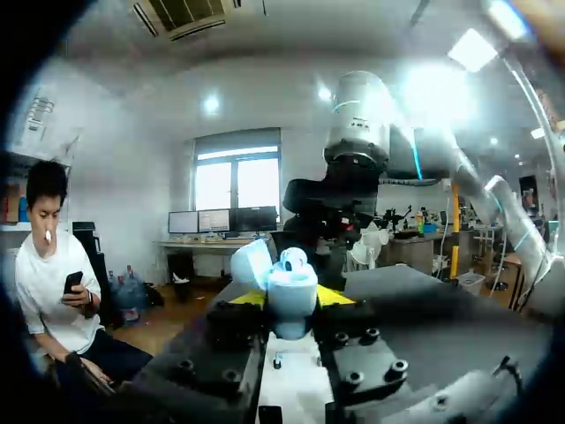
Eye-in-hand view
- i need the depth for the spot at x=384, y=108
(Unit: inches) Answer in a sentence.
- In this image, the depth of the spot at x=384, y=108 is roughly 8.8 inches.
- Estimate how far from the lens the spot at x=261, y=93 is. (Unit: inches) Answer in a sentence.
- The image puts the spot at x=261, y=93 at a depth of 83.5 inches.
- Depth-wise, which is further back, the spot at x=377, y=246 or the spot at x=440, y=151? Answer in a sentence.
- Of the pair the spot at x=377, y=246 and the spot at x=440, y=151, the one farther out is the spot at x=377, y=246.
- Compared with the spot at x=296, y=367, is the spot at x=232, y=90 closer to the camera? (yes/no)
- no
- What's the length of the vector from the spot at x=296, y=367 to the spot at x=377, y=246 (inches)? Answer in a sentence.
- As the crow flies, the spot at x=296, y=367 to the spot at x=377, y=246 is 42.9 inches.
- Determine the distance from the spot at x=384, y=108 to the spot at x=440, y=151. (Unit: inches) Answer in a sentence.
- The distance from the spot at x=384, y=108 to the spot at x=440, y=151 is 4.6 inches.
